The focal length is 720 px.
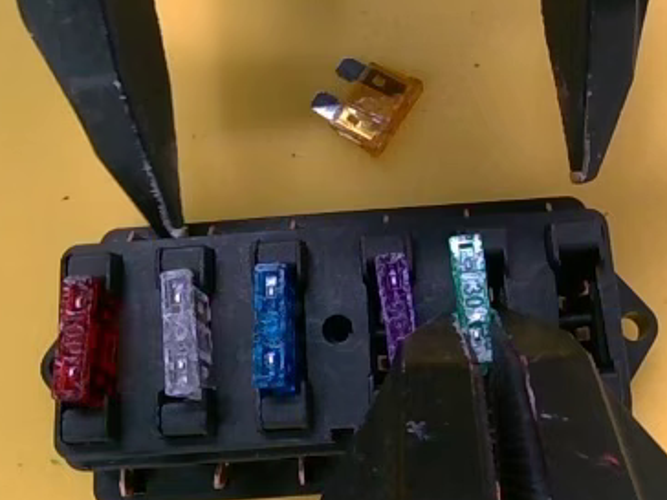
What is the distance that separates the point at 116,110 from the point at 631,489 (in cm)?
9.0

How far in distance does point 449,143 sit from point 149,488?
8.7 centimetres

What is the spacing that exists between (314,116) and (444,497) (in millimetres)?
105

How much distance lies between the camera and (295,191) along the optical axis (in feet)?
0.48

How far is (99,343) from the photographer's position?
0.12 metres

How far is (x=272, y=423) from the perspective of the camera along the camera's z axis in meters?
0.11

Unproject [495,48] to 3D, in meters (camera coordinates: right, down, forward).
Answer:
(0.035, -0.043, 0.152)

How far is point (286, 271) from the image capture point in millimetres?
117

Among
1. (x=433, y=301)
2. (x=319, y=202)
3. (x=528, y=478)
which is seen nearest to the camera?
(x=528, y=478)

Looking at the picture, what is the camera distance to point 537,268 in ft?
0.36

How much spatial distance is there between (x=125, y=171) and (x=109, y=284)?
2.0 cm

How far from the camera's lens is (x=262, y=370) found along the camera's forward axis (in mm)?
113

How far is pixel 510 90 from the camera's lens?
14.9 cm

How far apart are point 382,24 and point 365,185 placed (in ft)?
0.12

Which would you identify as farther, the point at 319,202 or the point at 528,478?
the point at 319,202

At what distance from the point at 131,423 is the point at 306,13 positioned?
0.09m

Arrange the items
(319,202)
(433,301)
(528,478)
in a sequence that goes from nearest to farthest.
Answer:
(528,478) < (433,301) < (319,202)

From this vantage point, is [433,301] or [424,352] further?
[433,301]

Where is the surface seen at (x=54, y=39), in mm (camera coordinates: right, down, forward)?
(-41, -31, 112)

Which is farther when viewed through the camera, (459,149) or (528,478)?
(459,149)

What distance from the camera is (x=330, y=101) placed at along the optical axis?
151 mm

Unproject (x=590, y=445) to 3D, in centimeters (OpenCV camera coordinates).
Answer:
(2.4, 1.8, 6.5)

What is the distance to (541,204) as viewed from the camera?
13.1 centimetres
